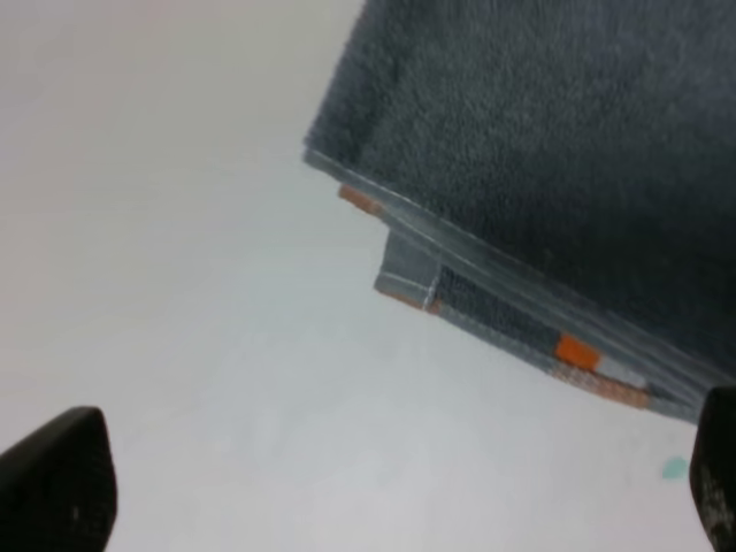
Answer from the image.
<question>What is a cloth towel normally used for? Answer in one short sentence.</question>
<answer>It is normally used for drying or wiping things.</answer>
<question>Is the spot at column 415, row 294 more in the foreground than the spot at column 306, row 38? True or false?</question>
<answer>True</answer>
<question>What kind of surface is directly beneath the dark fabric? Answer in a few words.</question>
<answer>A plain white surface</answer>
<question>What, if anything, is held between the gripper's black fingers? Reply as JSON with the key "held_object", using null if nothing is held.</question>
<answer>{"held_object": null}</answer>
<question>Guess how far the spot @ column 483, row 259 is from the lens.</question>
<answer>Approx. 18.1 centimeters</answer>
